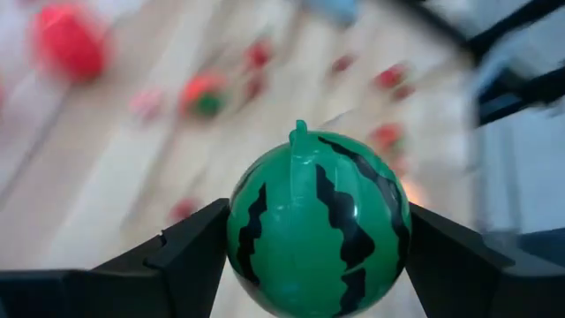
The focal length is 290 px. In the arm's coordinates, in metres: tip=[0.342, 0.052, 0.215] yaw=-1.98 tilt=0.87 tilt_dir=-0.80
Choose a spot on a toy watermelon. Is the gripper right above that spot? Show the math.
Toy watermelon: at (315, 223)
Going straight down, the gripper lands at: (311, 211)
Error right in the image ≈ -0.015 m
Error up in the image ≈ -0.012 m
Image right, in the arm's axes = (cos(yaw), sin(yaw)) = (cos(-1.98), sin(-1.98)) = (-0.398, -0.917)
Image up, in the arm's axes = (-sin(yaw), cos(yaw)) = (0.917, -0.398)
Move = error right × image right + error up × image up = -0.015 × (-0.398, -0.917) + (-0.012) × (0.917, -0.398) = (-0.005, 0.019) m
New position = tip + move = (0.342, 0.052) + (-0.005, 0.019) = (0.337, 0.071) m
Distance to move = √((-0.005)² + 0.019²) = 0.01965 m
Lined up (within 0.02 m)? 0.01965 < 0.02, so yes
